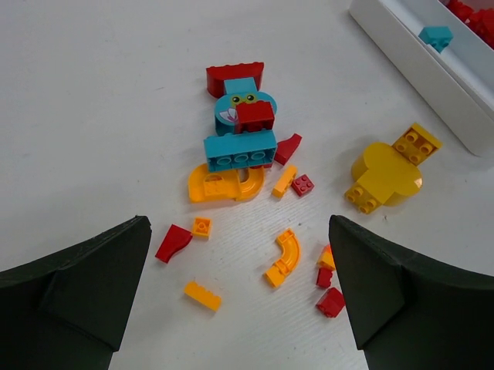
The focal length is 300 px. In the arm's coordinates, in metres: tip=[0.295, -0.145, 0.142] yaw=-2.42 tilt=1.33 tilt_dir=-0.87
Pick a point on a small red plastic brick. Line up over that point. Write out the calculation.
Small red plastic brick: at (177, 238)
Where the gripper would land: (233, 271)
Gap right in the picture ≈ -0.048 m
Gap up in the picture ≈ 0.025 m
Picture right, in the arm's axes = (cos(yaw), sin(yaw)) = (cos(-2.42), sin(-2.42)) = (-0.751, -0.661)
Picture up, in the arm's axes = (-sin(yaw), cos(yaw)) = (0.661, -0.751)
Move = gap right × picture right + gap up × picture up = -0.048 × (-0.751, -0.661) + 0.025 × (0.661, -0.751) = (0.053, 0.013) m
Goal = tip + move = (0.295, -0.145) + (0.053, 0.013) = (0.348, -0.132) m
Distance to move = √(0.053² + 0.013²) = 0.055 m
Lined up to begin with (within 0.02 m)? 0.055 ≥ 0.02, so no
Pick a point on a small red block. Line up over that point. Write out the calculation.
Small red block: at (325, 274)
Where the gripper would land: (233, 271)
Gap right in the picture ≈ 0.082 m
Gap up in the picture ≈ -0.003 m
Picture right, in the arm's axes = (cos(yaw), sin(yaw)) = (cos(-2.42), sin(-2.42)) = (-0.751, -0.661)
Picture up, in the arm's axes = (-sin(yaw), cos(yaw)) = (0.661, -0.751)
Move = gap right × picture right + gap up × picture up = 0.082 × (-0.751, -0.661) + (-0.003) × (0.661, -0.751) = (-0.064, -0.052) m
Goal = tip + move = (0.295, -0.145) + (-0.064, -0.052) = (0.231, -0.197) m
Distance to move = √((-0.064)² + (-0.052)²) = 0.082 m
Lined up to begin with (within 0.02 m)? 0.082 ≥ 0.02, so no
